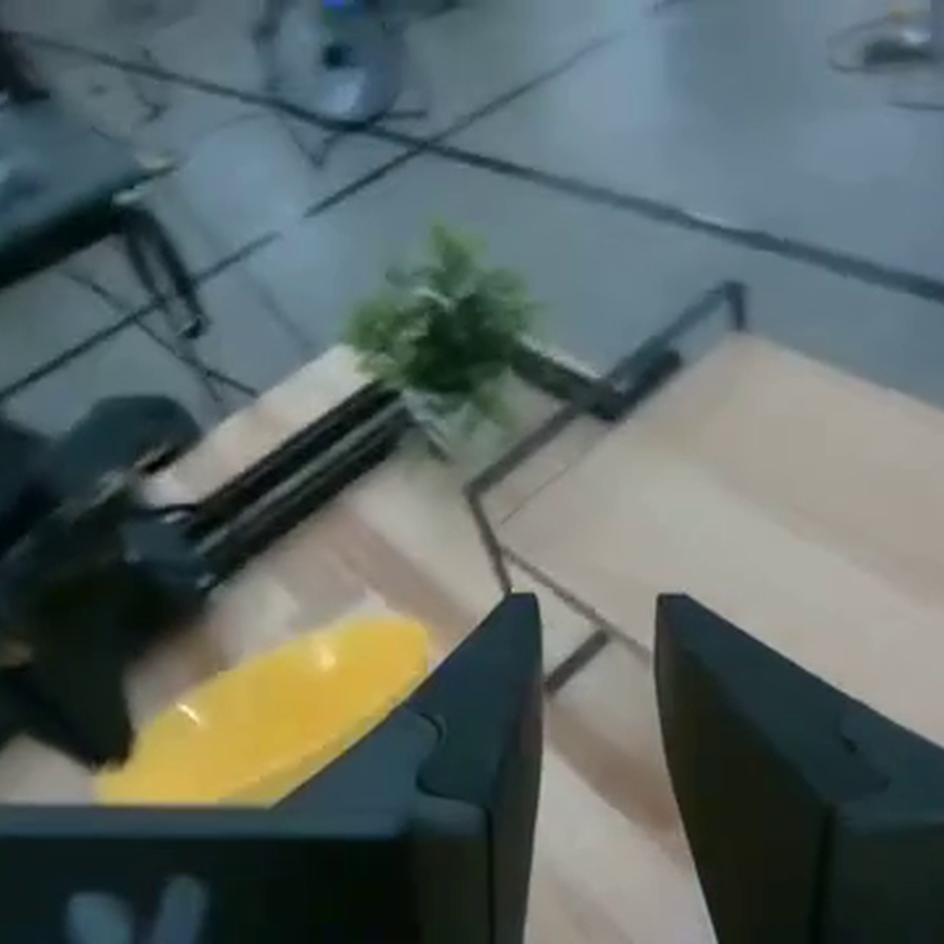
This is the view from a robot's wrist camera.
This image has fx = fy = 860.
Q1. I'm aiming for the yellow bowl located at x=281, y=711: left or right from here?
A: left
B: right
A1. A

Q2. Does pointing the jaws straight at the yellow bowl located at x=281, y=711 require an upward or a downward shift in the gripper camera image?
A: up
B: down
A2. B

Q3. how far ahead along the gripper direction is the yellow bowl located at x=281, y=711
A: 190 mm
B: 101 mm
C: 54 mm
D: 29 mm
A3. A

